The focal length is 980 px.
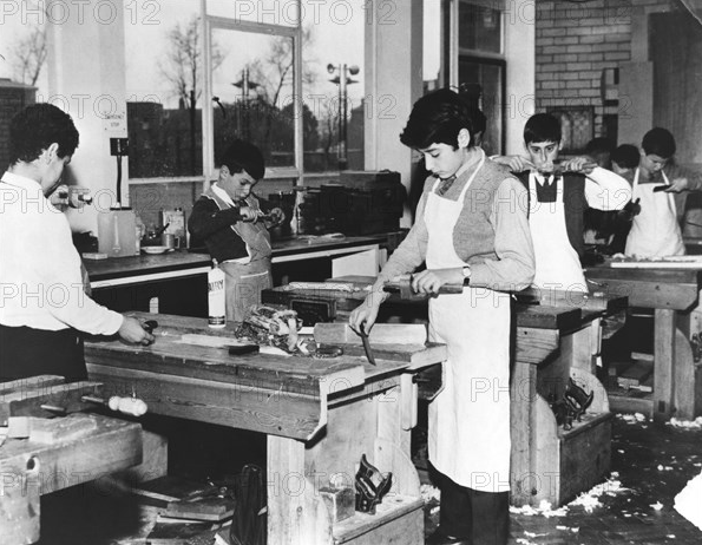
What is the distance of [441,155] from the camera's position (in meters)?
3.95

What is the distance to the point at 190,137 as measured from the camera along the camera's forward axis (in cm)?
816

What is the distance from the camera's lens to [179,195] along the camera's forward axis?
26.5 feet

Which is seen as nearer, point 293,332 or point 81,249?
point 293,332

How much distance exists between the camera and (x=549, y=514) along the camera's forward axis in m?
4.90

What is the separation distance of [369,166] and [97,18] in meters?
3.63

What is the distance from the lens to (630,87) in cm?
1124

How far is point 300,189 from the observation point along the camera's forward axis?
8437 mm

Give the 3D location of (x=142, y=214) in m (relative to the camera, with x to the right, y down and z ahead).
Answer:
(-1.64, -0.46, 7.69)

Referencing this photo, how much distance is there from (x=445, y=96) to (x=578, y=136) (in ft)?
26.8

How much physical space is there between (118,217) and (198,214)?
3.97 ft

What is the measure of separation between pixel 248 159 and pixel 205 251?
140 centimetres

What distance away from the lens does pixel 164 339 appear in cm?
409

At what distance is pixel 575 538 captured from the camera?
4.62m

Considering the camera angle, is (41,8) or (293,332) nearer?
(293,332)

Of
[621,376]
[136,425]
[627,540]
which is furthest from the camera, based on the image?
[621,376]

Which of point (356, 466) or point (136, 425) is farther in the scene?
point (356, 466)

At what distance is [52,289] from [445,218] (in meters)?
1.59

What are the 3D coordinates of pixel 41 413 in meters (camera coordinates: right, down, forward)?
(-1.01, 0.46, 3.18)

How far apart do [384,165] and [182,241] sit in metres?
2.91

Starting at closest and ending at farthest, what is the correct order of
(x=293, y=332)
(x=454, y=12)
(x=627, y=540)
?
(x=293, y=332), (x=627, y=540), (x=454, y=12)

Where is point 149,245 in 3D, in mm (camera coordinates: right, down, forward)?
(-1545, -203, 7483)

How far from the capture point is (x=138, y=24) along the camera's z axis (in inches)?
294
